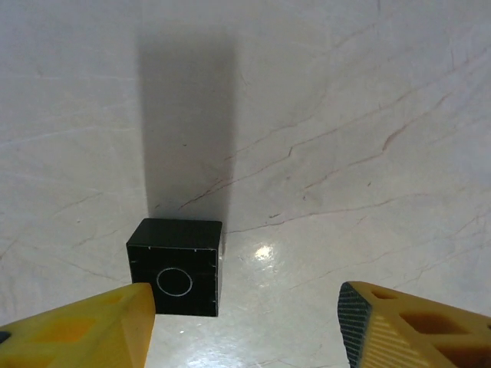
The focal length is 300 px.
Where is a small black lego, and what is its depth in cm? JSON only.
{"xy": [176, 267], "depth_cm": 10.7}
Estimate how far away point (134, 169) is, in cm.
11.7
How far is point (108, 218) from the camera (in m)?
0.126
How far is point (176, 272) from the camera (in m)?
0.108
